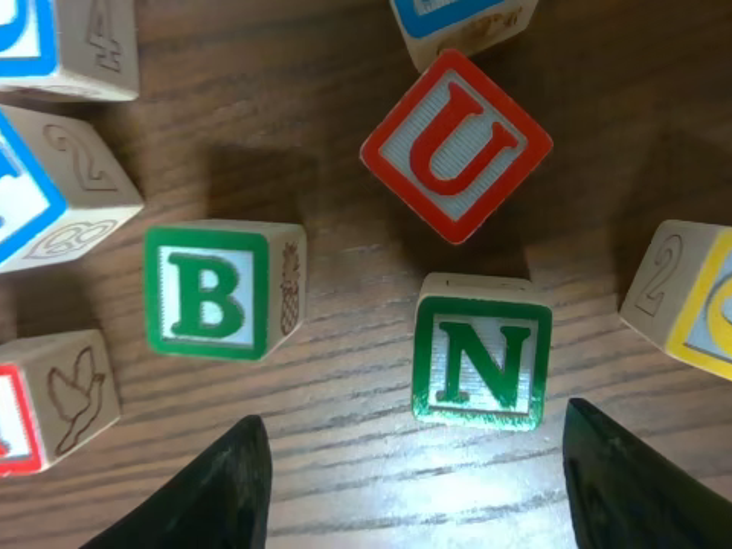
### Give me the depth of pixel (389, 314).
141 millimeters

### Give me the depth of pixel (298, 432).
152 millimeters

### Is it pixel (622, 519) or pixel (479, 84) that's farther from the camera?
Pixel (479, 84)

